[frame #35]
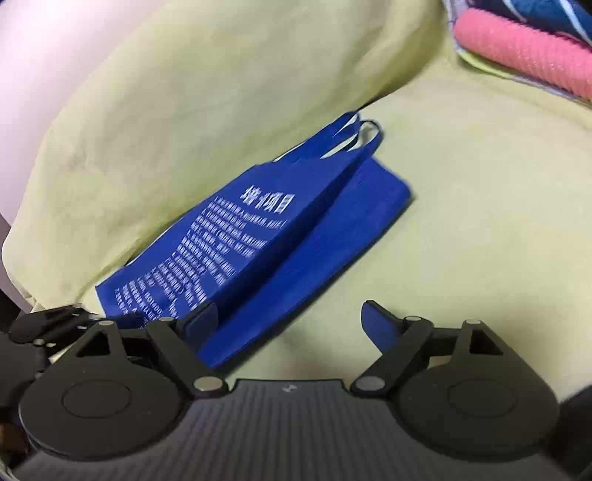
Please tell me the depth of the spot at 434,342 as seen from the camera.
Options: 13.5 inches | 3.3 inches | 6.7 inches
3.3 inches
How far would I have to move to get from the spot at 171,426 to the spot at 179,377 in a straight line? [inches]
0.7 inches
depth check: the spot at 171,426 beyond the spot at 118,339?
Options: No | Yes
No
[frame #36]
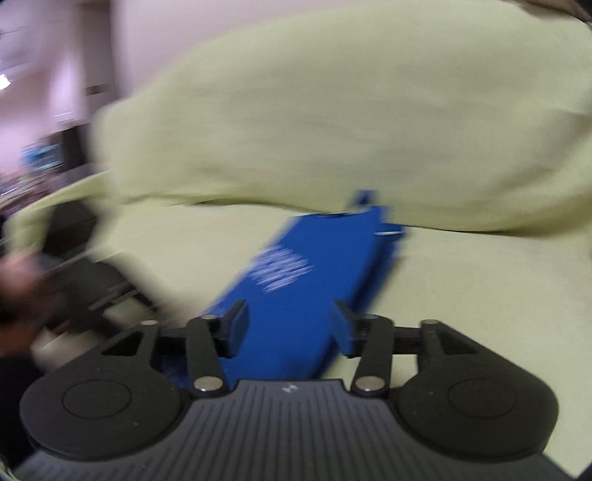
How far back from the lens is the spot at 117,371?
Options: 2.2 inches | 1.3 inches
2.2 inches
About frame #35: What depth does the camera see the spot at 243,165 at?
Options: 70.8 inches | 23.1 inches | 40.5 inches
23.1 inches
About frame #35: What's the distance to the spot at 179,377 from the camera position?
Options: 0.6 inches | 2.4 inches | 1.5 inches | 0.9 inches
2.4 inches
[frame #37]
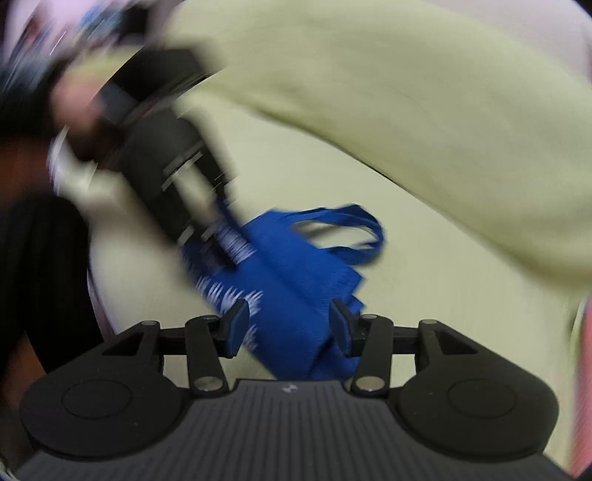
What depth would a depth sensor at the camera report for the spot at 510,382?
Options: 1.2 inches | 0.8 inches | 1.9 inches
1.9 inches
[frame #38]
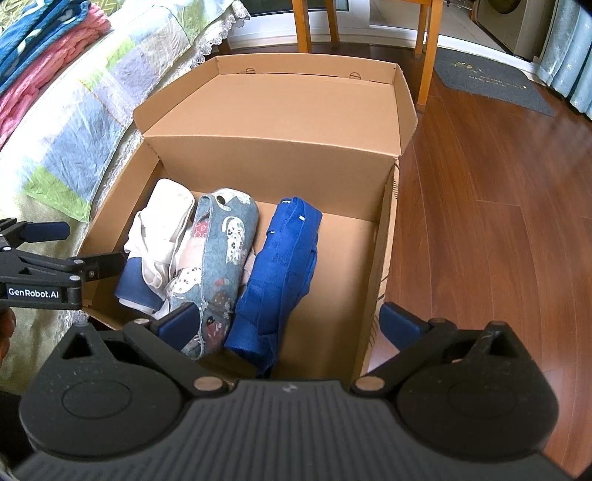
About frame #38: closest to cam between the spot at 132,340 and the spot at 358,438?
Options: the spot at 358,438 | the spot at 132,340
the spot at 358,438
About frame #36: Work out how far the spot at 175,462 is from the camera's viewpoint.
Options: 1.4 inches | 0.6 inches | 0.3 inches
1.4 inches
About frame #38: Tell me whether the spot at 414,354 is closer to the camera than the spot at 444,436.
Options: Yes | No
No
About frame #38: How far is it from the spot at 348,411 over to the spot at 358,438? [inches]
0.3 inches
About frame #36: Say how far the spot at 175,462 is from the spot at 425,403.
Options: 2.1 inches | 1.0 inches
2.1 inches
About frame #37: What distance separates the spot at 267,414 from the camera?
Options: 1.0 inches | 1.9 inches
1.9 inches
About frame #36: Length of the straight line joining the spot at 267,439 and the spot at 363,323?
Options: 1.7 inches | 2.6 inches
2.6 inches
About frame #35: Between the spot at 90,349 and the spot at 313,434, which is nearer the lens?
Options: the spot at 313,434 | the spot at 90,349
the spot at 313,434
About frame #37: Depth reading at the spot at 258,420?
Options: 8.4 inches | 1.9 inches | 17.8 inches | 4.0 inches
1.9 inches
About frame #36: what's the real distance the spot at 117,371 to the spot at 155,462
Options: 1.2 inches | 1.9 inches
1.2 inches
